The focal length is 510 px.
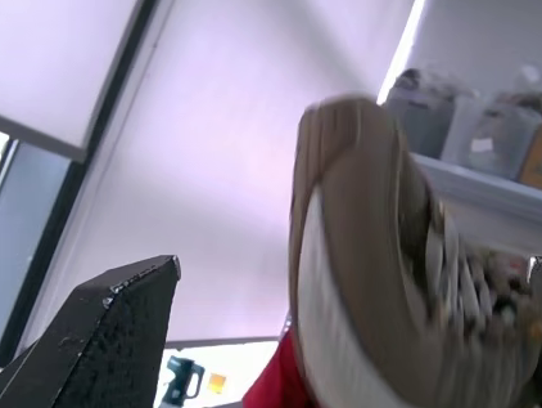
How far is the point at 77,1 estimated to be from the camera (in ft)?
3.321

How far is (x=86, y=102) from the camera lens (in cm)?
108.9

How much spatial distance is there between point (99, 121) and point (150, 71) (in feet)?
0.594

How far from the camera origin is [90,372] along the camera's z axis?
67mm

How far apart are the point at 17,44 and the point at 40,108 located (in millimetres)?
119

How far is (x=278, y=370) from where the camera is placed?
3.321 feet

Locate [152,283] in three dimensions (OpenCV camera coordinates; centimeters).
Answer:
(-2.0, 1.4, 8.7)

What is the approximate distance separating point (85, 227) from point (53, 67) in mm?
353

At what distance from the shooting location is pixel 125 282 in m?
0.079

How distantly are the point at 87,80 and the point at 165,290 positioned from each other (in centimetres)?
108.4

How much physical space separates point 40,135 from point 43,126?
0.018 m

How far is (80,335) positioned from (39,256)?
1122 mm

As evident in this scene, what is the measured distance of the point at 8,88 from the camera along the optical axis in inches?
36.68

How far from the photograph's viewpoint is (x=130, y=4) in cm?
113.5

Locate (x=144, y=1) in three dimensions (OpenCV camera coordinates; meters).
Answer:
(-0.282, -0.451, 1.178)

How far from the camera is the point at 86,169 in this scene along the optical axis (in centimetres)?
114.0

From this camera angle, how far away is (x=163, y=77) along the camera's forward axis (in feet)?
4.139

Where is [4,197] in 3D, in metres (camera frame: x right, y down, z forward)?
(-0.594, -0.013, 1.167)
